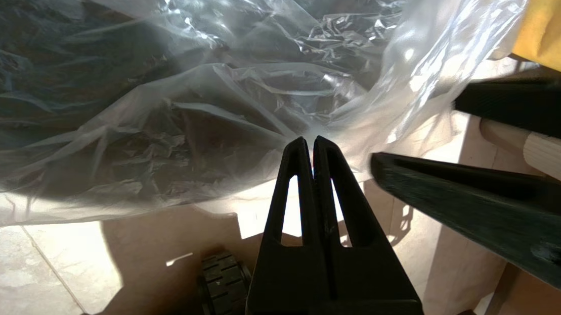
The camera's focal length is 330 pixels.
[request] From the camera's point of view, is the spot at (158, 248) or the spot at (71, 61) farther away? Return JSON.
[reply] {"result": "spot at (158, 248)"}
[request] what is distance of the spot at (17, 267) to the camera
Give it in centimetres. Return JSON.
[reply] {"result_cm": 43.9}
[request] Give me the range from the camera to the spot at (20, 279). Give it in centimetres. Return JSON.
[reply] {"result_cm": 44.9}
